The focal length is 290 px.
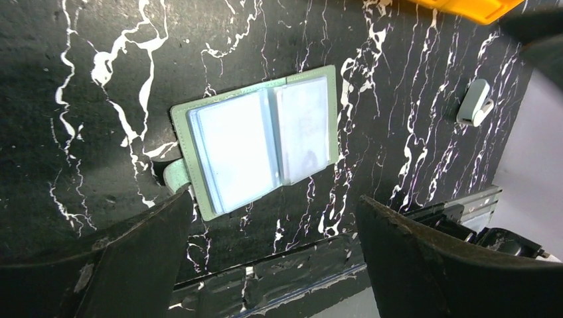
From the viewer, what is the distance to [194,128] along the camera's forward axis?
21.4 cm

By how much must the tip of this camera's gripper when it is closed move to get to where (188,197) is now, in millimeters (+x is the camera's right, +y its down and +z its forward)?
(-41, 0, -10)

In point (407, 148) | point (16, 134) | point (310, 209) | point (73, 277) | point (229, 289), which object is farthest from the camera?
point (407, 148)

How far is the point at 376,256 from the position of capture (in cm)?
11.5

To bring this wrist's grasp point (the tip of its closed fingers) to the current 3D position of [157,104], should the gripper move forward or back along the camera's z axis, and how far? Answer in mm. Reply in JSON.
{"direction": "forward", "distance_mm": 53}

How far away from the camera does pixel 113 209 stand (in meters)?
0.208

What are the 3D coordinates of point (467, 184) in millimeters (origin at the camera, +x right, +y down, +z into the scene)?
(385, 46, 572)

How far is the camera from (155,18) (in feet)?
0.606

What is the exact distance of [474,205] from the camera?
2.052 feet

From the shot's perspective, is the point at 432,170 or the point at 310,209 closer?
the point at 310,209

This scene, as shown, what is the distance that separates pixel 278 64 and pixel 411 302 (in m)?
0.208

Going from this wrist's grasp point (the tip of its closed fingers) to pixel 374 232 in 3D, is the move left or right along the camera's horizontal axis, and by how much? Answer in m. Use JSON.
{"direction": "right", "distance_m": 0.042}

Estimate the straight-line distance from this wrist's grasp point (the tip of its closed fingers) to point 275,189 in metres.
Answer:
0.131

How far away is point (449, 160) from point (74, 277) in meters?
0.547

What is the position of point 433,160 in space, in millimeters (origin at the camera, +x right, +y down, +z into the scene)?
(251, -2, 456)

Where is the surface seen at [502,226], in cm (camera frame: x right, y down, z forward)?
(54.5, 15.7, 68.4)

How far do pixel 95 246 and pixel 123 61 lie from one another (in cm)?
14.7

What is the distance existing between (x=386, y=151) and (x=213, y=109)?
250mm

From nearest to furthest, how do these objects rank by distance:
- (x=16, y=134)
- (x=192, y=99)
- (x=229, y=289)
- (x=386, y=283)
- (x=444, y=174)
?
(x=386, y=283) → (x=16, y=134) → (x=192, y=99) → (x=229, y=289) → (x=444, y=174)

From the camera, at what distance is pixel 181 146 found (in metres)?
0.217

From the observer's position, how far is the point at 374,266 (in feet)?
0.382

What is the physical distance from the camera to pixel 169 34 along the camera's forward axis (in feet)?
0.631

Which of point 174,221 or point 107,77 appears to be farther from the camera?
point 107,77

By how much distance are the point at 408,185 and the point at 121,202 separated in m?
0.391

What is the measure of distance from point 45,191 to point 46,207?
0.012 meters

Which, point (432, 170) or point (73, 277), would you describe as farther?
point (432, 170)

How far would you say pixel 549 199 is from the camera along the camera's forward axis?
1.994 feet
